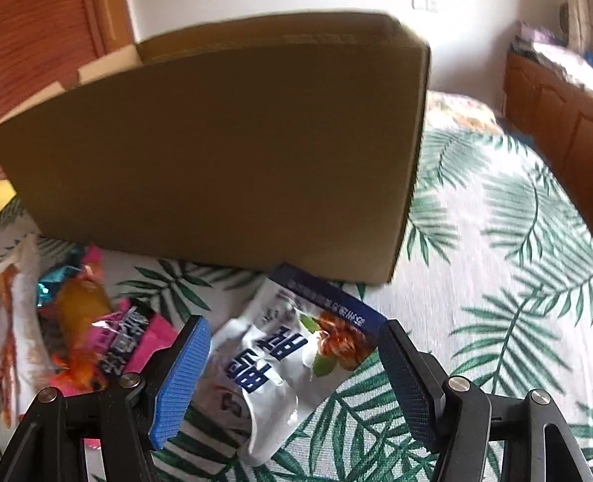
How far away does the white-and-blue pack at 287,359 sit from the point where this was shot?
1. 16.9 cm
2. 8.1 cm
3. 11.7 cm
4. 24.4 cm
3
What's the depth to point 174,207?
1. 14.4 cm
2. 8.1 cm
1
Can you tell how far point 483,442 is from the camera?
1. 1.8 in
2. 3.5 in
1
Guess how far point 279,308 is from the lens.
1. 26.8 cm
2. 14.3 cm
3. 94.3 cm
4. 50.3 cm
2
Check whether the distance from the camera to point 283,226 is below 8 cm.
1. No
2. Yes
1
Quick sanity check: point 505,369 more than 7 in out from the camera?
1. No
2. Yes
1
